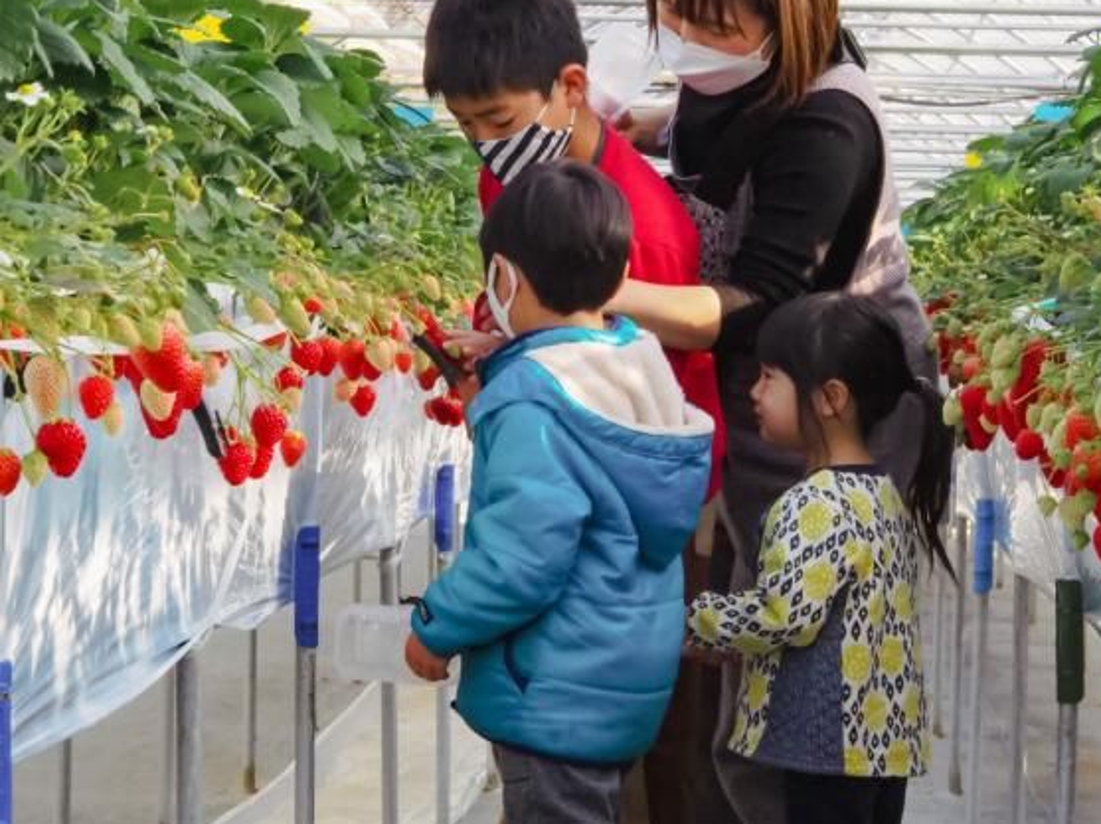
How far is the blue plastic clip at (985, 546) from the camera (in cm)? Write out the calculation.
Endpoints: (986, 497), (982, 595)
Physical size: about 21.5 cm
Size in pixels = sqrt((986 - 982)^2 + (595 - 497)^2) = 98 px
Focal length: about 2200 px
Distance from the camera = focal length * physical size / size in pixels = 2200 * 21.5 / 98 = 482.7 cm
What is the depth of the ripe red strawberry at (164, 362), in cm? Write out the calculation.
Endpoints: (167, 324), (167, 392)
Physical size: about 6.2 cm
Size in pixels = 392 - 324 = 68 px
Distance from the camera = focal length * physical size / size in pixels = 2200 * 6.2 / 68 = 200.6 cm
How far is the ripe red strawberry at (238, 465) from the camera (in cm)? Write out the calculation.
Endpoints: (236, 440), (236, 486)
Physical size: about 5.2 cm
Size in pixels = 486 - 440 = 46 px
Distance from the camera = focal length * physical size / size in pixels = 2200 * 5.2 / 46 = 248.7 cm
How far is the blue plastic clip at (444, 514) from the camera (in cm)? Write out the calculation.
Endpoints: (445, 463), (445, 555)
Physical size: about 22.4 cm
Size in pixels = 555 - 463 = 92 px
Distance from the camera = focal length * physical size / size in pixels = 2200 * 22.4 / 92 = 535.7 cm
